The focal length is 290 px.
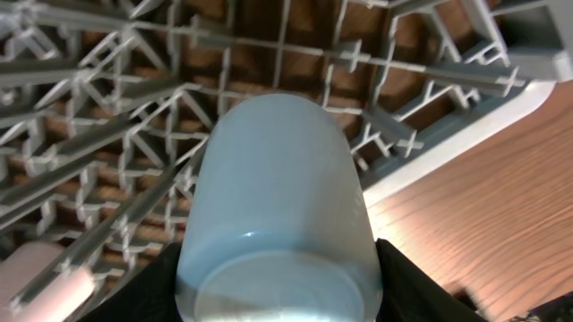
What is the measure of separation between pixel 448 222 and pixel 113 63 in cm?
31.4

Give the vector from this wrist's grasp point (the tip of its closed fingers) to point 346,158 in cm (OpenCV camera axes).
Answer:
(2.4, -3.5, 1.3)

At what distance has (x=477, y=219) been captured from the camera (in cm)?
26.9

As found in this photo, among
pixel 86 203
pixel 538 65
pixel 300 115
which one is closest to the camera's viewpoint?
pixel 300 115

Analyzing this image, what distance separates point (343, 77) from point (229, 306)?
187 millimetres

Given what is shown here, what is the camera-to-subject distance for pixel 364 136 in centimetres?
22.5

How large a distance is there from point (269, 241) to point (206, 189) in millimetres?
33

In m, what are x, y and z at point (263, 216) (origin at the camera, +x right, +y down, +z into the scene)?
(-0.005, 0.015, 0.076)

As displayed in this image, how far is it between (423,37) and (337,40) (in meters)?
0.064

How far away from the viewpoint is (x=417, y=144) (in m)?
0.220

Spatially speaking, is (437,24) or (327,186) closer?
(327,186)

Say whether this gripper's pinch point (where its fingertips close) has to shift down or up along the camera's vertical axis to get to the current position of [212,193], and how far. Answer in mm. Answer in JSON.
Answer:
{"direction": "up", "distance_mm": 24}

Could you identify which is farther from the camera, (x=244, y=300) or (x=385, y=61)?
(x=385, y=61)

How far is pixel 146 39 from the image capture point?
20.5 cm

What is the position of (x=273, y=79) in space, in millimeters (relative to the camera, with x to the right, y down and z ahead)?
(-8, -62, 223)

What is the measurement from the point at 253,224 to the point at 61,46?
0.225 meters

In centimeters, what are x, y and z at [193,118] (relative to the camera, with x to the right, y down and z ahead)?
(-7.1, -3.2, 22.8)

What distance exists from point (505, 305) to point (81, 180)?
1.416 feet

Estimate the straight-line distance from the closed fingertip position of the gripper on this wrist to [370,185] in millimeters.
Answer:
147

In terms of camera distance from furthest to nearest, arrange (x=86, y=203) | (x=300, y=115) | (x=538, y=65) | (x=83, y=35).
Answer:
(x=86, y=203) > (x=83, y=35) > (x=538, y=65) > (x=300, y=115)

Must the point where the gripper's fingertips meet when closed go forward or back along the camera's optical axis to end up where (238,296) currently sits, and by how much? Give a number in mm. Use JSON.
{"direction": "back", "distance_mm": 18}

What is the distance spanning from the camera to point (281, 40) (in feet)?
0.693

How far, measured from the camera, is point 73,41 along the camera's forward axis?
0.202 metres

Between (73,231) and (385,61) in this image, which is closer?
(385,61)

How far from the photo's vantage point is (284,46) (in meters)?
0.212

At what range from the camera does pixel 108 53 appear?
0.686ft

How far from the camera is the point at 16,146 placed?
23.7cm
